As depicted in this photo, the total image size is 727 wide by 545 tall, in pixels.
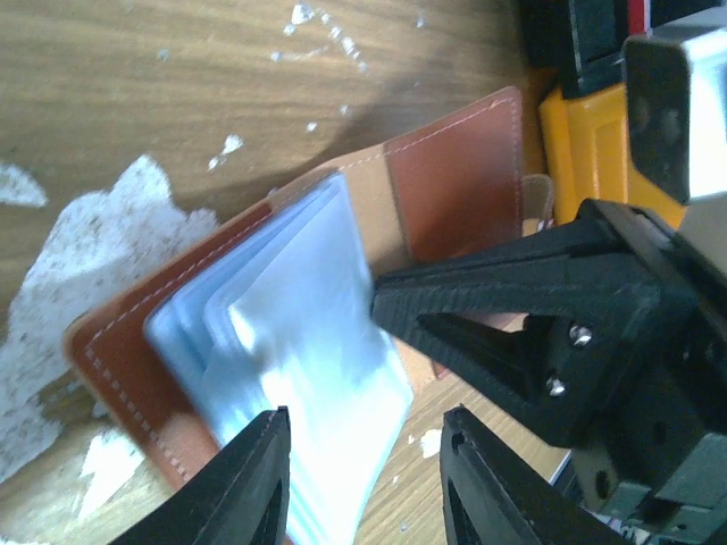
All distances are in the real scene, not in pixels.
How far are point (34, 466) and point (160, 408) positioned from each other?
0.97 inches

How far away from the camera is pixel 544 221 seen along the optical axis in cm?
18.2

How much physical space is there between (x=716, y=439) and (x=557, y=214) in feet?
0.658

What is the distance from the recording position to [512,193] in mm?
165

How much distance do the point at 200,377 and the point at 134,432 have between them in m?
0.018

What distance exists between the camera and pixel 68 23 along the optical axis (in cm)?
8.3

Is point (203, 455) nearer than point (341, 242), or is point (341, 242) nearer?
point (203, 455)

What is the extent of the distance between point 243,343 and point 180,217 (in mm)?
33

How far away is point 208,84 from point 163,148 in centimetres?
1.9

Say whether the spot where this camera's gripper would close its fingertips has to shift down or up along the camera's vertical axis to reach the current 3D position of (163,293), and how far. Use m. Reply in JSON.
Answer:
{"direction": "up", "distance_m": 0.031}

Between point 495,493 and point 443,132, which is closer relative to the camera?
point 495,493

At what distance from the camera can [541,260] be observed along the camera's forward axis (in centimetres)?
13.9

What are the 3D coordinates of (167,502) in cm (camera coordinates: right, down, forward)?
(-2.6, 3.0, 5.9)

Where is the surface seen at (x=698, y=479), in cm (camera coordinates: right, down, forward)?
(8.5, 5.1, 11.1)

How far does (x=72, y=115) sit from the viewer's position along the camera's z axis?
0.278 feet

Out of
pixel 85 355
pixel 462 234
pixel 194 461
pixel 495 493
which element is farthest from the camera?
pixel 462 234

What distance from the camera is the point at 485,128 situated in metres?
0.147

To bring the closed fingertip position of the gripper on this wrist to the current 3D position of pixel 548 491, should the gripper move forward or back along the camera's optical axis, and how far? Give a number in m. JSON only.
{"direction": "back", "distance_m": 0.035}

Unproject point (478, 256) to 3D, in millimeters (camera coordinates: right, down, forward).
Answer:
(39, -7, 149)

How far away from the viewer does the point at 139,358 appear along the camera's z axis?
96mm

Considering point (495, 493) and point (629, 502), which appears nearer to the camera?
point (495, 493)

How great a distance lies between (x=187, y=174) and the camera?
0.340ft

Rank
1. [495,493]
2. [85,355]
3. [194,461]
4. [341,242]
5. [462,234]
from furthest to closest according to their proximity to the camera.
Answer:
[462,234]
[341,242]
[194,461]
[85,355]
[495,493]

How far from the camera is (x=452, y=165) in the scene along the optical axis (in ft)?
0.485

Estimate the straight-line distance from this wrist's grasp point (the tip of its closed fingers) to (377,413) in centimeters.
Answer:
6.8

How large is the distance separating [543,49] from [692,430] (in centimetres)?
18.8

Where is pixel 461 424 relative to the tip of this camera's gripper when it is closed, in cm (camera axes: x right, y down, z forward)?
(1.8, -0.7, -1.2)
